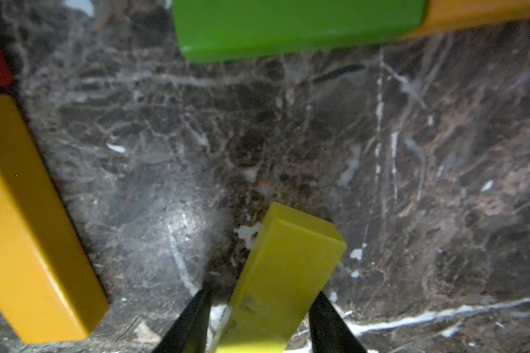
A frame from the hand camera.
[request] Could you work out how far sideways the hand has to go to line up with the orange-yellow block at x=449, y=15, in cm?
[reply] right by 4.6 cm
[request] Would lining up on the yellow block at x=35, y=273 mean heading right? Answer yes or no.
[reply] no
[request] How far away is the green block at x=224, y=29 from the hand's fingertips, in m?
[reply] ~0.097 m
